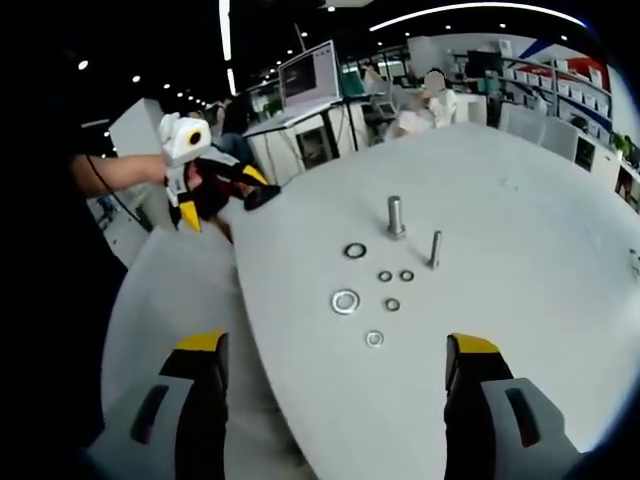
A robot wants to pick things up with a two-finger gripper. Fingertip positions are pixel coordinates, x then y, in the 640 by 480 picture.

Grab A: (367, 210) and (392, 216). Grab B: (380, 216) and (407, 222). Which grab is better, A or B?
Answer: B

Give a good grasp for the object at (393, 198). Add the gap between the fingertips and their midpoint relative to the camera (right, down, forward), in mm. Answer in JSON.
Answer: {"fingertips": [[376, 219], [413, 214]], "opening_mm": 56, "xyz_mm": [99, -40, 297]}

